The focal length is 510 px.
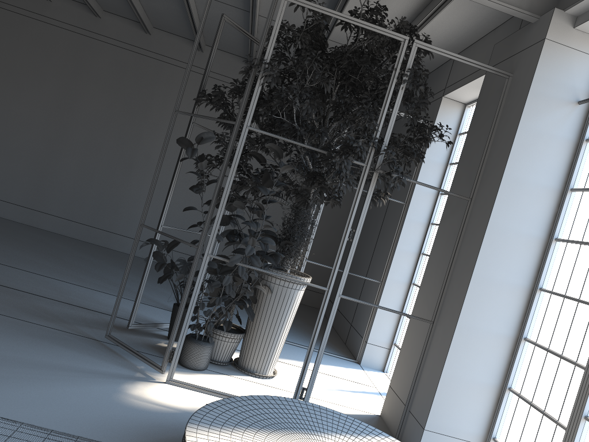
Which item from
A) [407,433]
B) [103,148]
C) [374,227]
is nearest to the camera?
[407,433]

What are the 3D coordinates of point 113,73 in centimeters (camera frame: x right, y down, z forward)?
(-347, -281, 976)

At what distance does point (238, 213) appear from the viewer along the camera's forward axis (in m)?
5.65

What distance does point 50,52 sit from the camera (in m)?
9.63

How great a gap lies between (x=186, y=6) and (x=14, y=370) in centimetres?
582

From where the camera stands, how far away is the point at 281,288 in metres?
5.07

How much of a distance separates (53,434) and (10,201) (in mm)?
7906

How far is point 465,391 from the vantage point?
4.15 metres

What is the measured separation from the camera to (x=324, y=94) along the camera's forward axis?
16.2ft

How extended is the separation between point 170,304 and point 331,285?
11.0ft

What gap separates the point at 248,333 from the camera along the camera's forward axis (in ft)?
17.0

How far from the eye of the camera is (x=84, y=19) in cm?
967

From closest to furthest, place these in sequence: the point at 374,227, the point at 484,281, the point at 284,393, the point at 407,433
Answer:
the point at 484,281 < the point at 407,433 < the point at 284,393 < the point at 374,227

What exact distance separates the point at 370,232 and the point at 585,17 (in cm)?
482

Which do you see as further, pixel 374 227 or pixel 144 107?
pixel 144 107

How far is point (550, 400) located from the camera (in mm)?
3645

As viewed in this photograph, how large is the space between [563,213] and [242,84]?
305 centimetres

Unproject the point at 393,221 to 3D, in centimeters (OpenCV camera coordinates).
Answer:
(141, 1, 731)

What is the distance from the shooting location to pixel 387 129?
4.38 m

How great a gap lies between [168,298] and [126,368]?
2984mm

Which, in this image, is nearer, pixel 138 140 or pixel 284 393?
pixel 284 393

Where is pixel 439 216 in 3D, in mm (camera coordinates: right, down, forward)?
(1895, -56, 6657)

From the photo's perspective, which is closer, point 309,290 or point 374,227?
point 374,227
